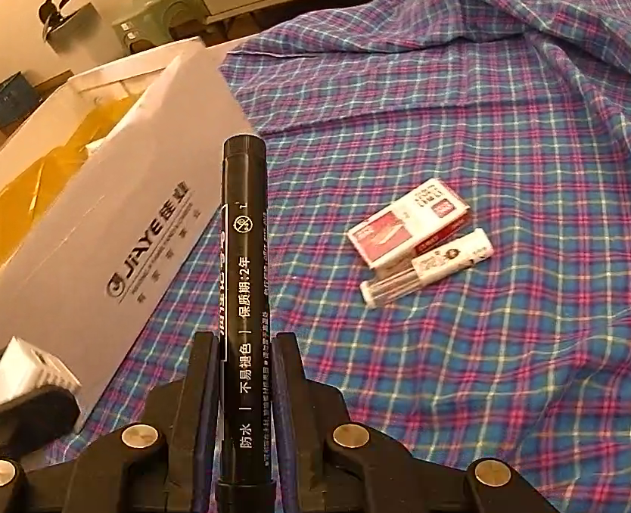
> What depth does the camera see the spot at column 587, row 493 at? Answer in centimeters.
16.0 centimeters.
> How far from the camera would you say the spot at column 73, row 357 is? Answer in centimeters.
27.7 centimeters.
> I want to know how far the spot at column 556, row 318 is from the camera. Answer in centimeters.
22.2 centimeters.
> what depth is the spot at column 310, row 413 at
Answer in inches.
3.6 inches.
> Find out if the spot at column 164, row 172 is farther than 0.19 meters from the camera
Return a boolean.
True
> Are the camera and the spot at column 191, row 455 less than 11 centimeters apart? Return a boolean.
True
